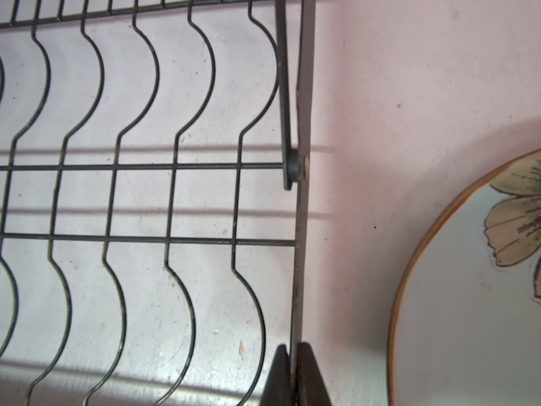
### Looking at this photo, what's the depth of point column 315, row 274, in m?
0.135 m.

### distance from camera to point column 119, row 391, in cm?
13.9 cm.

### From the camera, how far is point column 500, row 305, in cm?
11.4 cm.

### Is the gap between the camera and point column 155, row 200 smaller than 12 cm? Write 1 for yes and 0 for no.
0

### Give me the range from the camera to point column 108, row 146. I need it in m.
0.158 m.

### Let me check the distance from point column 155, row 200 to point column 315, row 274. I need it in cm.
9.5 cm.

